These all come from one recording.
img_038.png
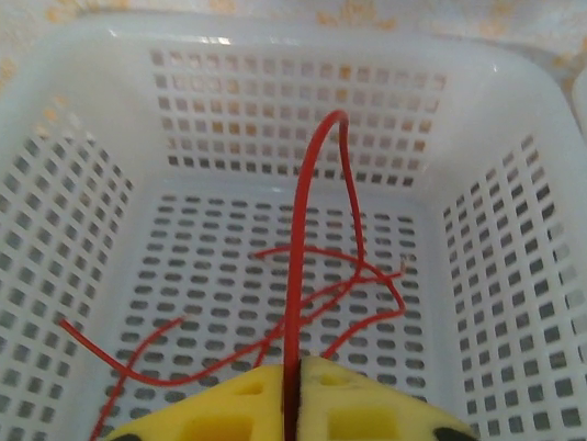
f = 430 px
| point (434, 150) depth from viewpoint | 26.5 cm |
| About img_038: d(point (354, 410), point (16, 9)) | 28.1 cm |
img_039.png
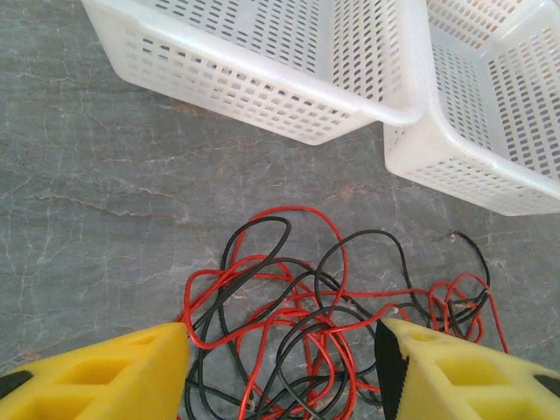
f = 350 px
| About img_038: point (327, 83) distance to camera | 24.2 cm |
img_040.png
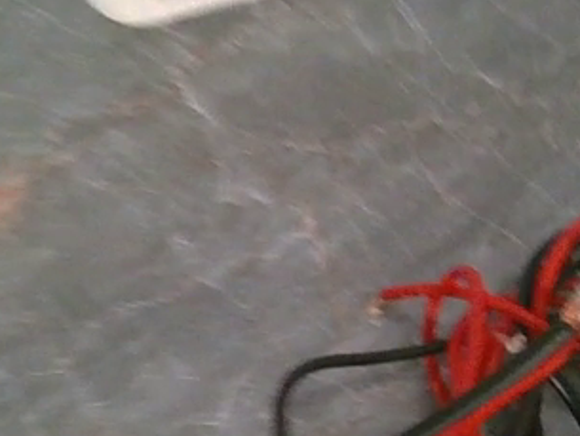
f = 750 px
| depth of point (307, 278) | 19.8 cm |
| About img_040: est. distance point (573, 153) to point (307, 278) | 8.4 cm |
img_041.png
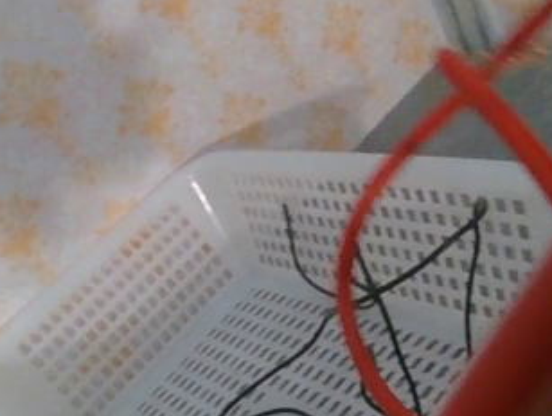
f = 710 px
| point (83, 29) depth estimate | 52.1 cm |
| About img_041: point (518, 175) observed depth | 35.1 cm |
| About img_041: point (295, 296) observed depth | 53.2 cm |
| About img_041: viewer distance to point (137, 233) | 54.2 cm |
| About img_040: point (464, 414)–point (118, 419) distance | 9.0 cm |
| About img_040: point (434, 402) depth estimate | 18.5 cm |
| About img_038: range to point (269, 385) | 7.8 cm |
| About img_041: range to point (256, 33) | 61.9 cm |
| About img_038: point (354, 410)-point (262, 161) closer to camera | Point (354, 410) |
